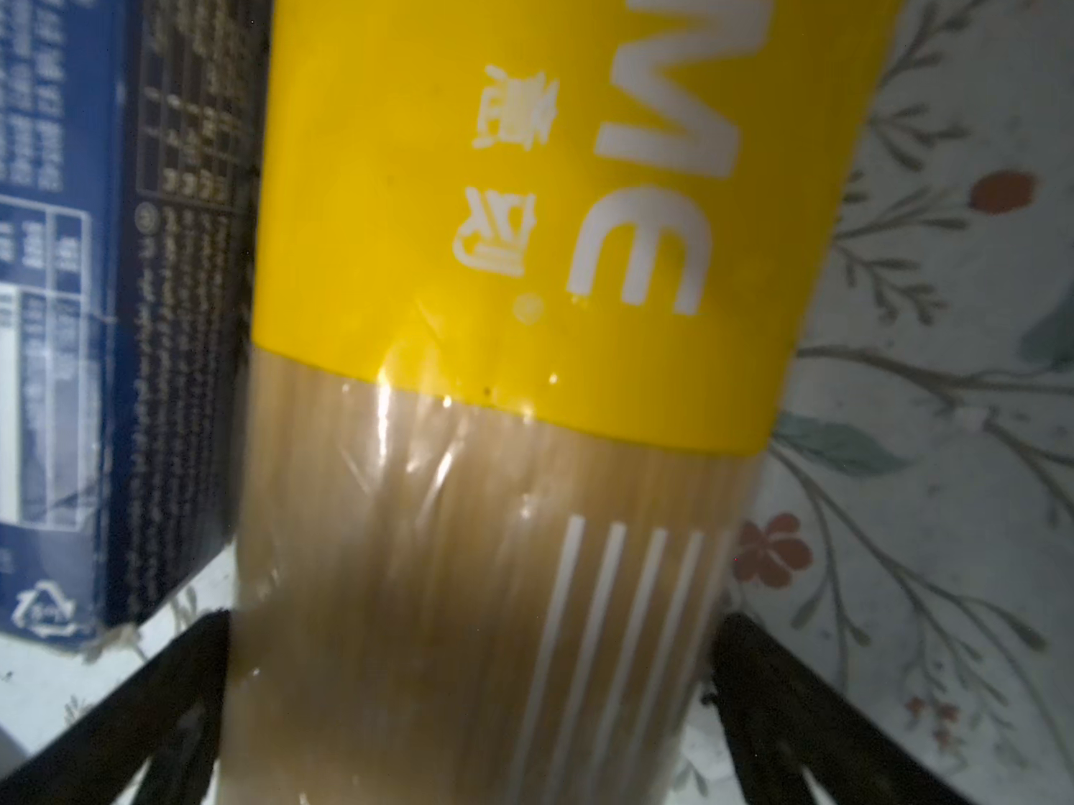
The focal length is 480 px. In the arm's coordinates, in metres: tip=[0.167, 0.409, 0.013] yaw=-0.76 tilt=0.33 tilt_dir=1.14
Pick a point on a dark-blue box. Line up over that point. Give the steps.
Dark-blue box: pixel (39, 84)
Where the gripper would land: (473, 641)
Error right in the image ≈ -0.047 m
Error up in the image ≈ 0.086 m
Image right, in the arm's axes = (cos(yaw), sin(yaw)) = (cos(-0.76), sin(-0.76)) = (0.725, -0.689)
Image up, in the arm's axes = (-sin(yaw), cos(yaw)) = (0.689, 0.725)
Move = error right · image right + error up · image up = -0.047 · (0.725, -0.689) + 0.086 · (0.689, 0.725) = (0.025, 0.095) m
New position = tip + move = (0.167, 0.409) + (0.025, 0.095) = (0.192, 0.504) m
Length of the move = √(0.025² + 0.095²) = 0.098 m
Already lined up (within 0.02 m)? 0.098 ≥ 0.02, so no
